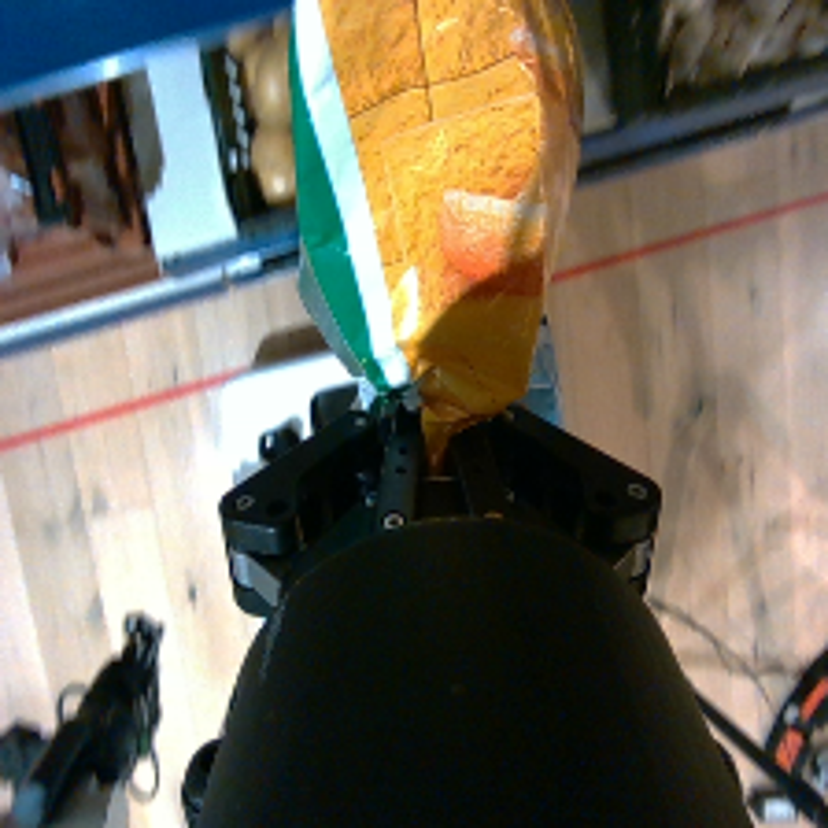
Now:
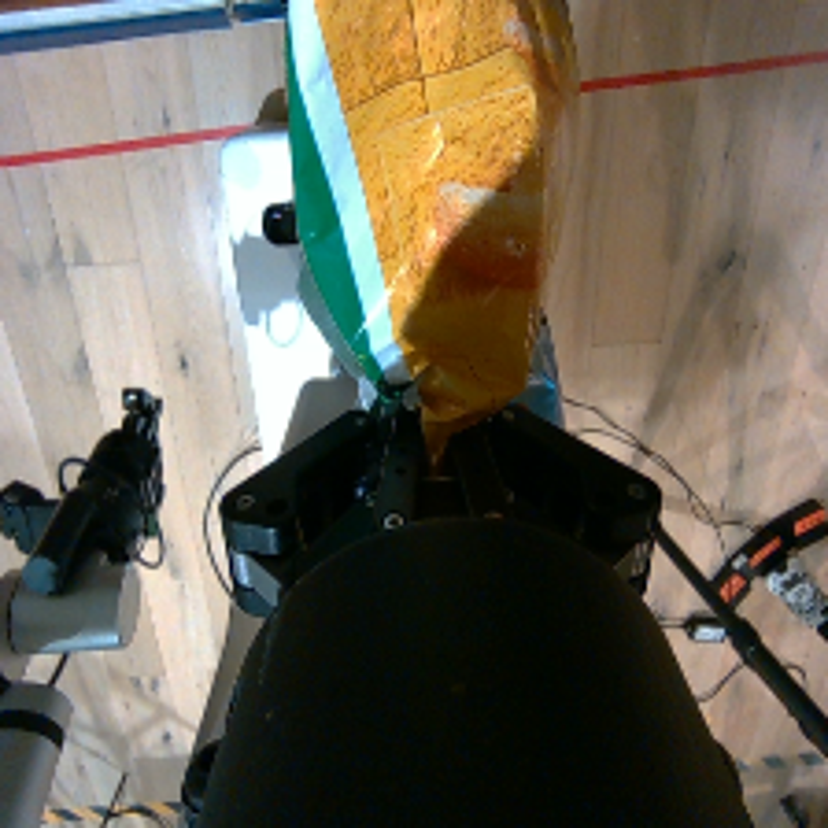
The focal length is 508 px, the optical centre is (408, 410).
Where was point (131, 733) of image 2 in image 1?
out of view
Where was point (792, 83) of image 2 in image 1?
[716, 248]
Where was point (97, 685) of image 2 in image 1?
out of view
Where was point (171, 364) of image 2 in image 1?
[181, 596]
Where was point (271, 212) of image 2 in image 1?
[265, 438]
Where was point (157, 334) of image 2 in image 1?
[167, 569]
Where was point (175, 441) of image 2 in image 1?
[185, 673]
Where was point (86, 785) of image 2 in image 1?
out of view
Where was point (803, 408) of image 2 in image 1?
[811, 533]
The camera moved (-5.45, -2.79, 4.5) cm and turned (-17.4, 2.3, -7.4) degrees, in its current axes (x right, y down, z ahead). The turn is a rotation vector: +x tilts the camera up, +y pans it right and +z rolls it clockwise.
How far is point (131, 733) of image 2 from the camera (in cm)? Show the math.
In image 1: out of view, so can't triangulate
Depth: about 145.3 cm
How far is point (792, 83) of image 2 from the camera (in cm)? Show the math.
In image 1: (716, 248)
Lens distortion: too large to triangulate
Depth: about 93.1 cm
